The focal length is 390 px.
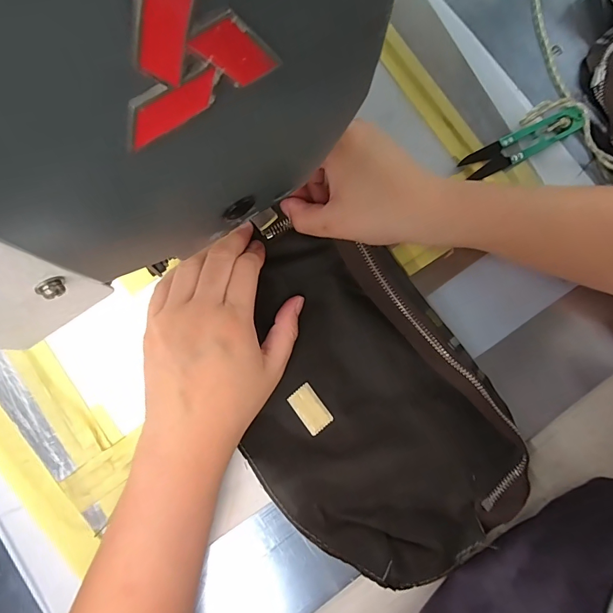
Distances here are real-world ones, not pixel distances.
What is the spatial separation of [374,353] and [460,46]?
25.4 cm

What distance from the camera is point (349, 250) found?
0.273 metres

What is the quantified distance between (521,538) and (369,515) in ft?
0.300

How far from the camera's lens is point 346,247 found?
10.74 inches

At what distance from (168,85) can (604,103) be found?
14.43 inches

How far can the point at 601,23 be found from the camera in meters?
0.324

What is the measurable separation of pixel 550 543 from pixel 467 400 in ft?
0.291

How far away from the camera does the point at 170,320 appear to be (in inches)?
9.04

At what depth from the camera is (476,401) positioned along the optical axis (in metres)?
0.258

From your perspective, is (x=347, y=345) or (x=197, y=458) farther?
(x=347, y=345)

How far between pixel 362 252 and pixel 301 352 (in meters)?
0.082

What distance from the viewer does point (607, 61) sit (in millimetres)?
303

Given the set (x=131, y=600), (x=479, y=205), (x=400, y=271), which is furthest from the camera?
(x=400, y=271)

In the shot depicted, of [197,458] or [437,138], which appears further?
[437,138]

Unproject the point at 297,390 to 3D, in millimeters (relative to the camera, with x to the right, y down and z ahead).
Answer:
(-6, 57, 269)

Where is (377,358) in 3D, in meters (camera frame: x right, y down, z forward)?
(0.049, 0.036, 0.275)

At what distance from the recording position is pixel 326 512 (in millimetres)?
257

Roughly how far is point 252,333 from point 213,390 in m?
0.041

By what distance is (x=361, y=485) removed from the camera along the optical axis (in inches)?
10.03

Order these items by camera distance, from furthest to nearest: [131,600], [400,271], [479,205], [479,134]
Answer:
[479,134]
[400,271]
[479,205]
[131,600]

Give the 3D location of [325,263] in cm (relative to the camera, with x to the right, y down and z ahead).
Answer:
(1.4, -3.1, 28.2)

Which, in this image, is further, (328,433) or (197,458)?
(328,433)

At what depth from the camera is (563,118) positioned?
0.303m
